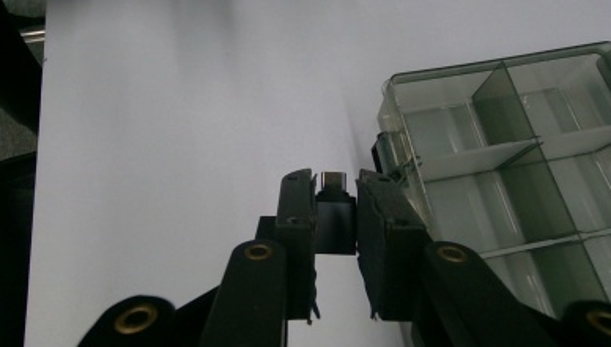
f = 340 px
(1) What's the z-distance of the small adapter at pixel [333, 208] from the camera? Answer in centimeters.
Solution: 9.0
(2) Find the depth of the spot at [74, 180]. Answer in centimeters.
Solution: 20.8
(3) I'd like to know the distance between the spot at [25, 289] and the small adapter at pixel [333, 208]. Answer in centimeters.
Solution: 25.1
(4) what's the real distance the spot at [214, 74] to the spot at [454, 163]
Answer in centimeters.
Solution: 16.2
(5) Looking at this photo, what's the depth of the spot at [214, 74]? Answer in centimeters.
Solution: 23.4
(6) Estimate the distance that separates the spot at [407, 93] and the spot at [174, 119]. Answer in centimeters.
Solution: 14.7
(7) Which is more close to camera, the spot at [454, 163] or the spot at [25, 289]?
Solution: spot at [454, 163]
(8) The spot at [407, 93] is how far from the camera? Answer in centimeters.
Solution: 19.9
